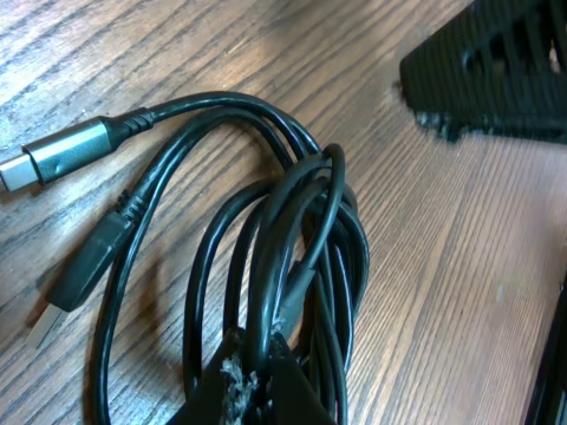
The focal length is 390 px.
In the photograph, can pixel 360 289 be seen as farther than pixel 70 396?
Yes

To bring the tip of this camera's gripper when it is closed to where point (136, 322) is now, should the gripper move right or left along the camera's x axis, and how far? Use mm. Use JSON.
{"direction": "left", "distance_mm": 42}

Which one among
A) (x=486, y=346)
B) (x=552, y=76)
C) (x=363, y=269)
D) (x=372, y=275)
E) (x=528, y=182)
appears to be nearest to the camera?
(x=552, y=76)

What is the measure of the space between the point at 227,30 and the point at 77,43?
0.06 meters

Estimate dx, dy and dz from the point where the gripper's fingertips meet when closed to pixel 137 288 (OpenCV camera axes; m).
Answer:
(-0.042, -0.009, 0.029)

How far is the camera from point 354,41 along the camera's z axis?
20.0cm

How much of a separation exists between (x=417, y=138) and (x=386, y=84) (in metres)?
0.04

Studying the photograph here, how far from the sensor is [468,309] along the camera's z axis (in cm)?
27.2

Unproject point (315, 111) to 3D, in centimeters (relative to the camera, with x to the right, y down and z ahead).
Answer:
(1.5, -4.7, 18.0)

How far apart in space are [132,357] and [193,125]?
3.15 inches

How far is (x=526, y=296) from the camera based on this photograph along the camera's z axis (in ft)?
1.12

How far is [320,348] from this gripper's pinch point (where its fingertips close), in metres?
0.07

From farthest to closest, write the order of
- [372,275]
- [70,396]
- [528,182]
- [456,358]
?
1. [528,182]
2. [456,358]
3. [372,275]
4. [70,396]

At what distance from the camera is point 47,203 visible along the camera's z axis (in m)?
0.11

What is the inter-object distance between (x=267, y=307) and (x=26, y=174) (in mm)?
77

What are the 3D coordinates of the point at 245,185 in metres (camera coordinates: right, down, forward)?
(-0.015, -0.011, 0.153)

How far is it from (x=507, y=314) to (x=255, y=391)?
30.6 centimetres

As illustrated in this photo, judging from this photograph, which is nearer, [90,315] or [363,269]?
[90,315]

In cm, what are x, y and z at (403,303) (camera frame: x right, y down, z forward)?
(6.8, 5.2, 22.2)

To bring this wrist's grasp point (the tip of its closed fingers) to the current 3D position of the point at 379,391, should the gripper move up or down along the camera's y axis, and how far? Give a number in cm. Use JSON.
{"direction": "down", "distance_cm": 6.1}

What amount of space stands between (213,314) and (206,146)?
0.06m

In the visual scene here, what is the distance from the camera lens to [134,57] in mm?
125

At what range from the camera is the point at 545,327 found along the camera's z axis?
36.8 centimetres

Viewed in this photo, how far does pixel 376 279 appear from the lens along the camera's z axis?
20.7cm

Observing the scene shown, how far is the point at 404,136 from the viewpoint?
0.748ft

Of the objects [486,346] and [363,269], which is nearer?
[363,269]

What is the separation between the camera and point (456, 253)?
264 mm
